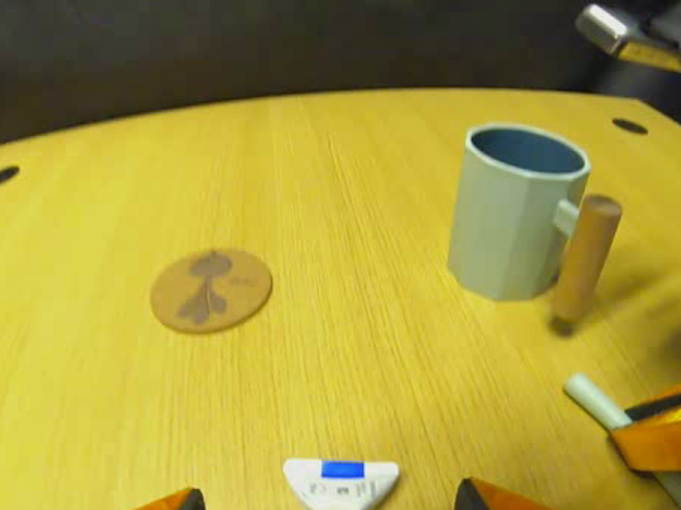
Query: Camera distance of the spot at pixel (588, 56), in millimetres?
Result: 669 millimetres
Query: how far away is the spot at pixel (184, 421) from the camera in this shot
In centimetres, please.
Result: 22.7 centimetres
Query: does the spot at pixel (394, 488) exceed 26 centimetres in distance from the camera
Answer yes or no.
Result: No
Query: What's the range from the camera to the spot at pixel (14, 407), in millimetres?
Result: 225 millimetres
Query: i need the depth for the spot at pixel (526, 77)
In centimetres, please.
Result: 68.8 centimetres
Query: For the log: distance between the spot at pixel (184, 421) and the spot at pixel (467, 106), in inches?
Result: 22.7 inches
